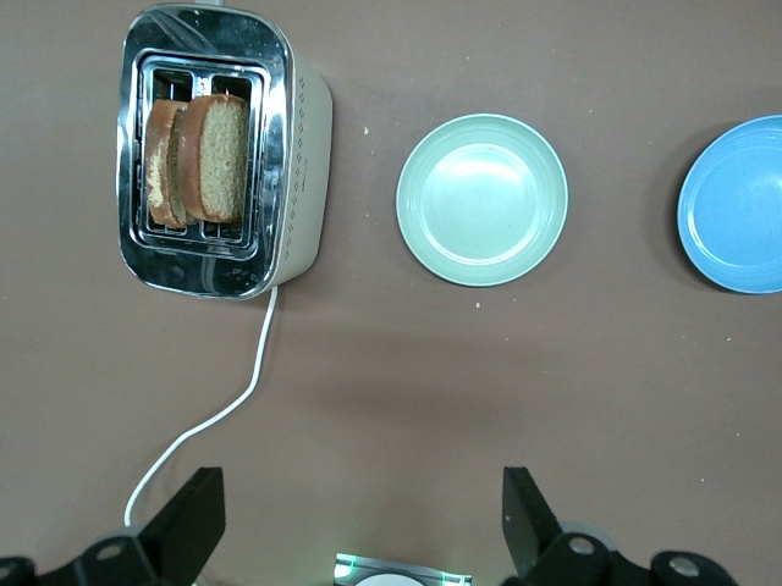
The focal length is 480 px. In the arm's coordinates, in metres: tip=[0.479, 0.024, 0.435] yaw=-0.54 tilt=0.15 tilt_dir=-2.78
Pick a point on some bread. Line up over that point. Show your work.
Bread: at (197, 160)
Going straight down, the gripper lands at: (419, 275)
Offset right in the picture ≈ -0.163 m
Offset up in the picture ≈ 0.128 m
Picture right, in the arm's axes = (cos(yaw), sin(yaw)) = (cos(-0.54), sin(-0.54)) = (0.858, -0.514)
Picture up, in the arm's axes = (-sin(yaw), cos(yaw)) = (0.514, 0.858)
Move = offset right × picture right + offset up × picture up = -0.163 × (0.858, -0.514) + 0.128 × (0.514, 0.858) = (-0.074, 0.194) m
Target = tip + move = (0.479, 0.024) + (-0.074, 0.194) = (0.405, 0.218) m
Length of the move = √((-0.074)² + 0.194²) = 0.208 m
Already lined up (within 0.02 m)? 0.208 ≥ 0.02, so no
